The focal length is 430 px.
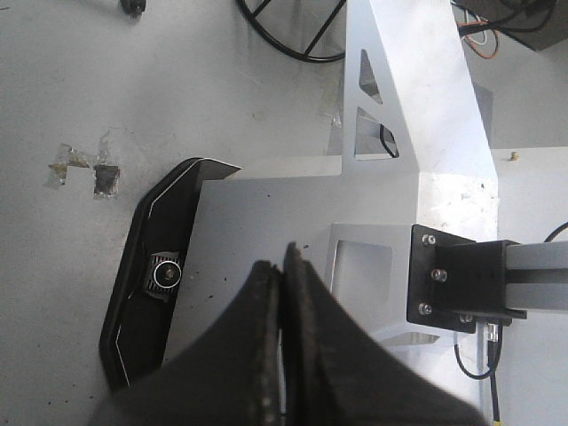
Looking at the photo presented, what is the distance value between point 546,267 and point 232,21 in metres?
1.10

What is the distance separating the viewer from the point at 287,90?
4.019ft

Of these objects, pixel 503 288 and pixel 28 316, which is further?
pixel 28 316

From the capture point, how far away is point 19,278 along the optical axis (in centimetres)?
83.8

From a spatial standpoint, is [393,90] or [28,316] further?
[28,316]

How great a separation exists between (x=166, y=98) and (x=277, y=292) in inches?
39.55

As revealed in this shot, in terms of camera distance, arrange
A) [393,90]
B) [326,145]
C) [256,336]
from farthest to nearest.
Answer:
1. [326,145]
2. [393,90]
3. [256,336]

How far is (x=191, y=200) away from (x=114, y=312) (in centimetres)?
26.1

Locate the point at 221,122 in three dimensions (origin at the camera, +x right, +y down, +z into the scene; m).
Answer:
(-0.161, -0.179, 1.104)

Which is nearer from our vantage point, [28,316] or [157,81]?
[28,316]

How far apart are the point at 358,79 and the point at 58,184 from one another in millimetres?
710

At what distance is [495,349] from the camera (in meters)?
0.43

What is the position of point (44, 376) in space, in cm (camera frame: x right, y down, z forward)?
(-45.5, 34.8, 83.1)

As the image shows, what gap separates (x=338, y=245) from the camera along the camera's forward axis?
1.693 ft

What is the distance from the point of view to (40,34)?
0.93 m

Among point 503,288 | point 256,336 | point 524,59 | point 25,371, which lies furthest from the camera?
point 524,59

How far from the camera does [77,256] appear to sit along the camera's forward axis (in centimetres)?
89.1

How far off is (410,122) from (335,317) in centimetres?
38.1

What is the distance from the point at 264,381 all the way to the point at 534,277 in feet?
0.80

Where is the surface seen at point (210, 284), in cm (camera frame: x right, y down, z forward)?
(-12.2, 15.1, 72.0)

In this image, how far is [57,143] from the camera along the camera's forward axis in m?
0.91

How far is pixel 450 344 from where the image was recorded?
40.8 centimetres

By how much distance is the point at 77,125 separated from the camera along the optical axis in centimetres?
93.2
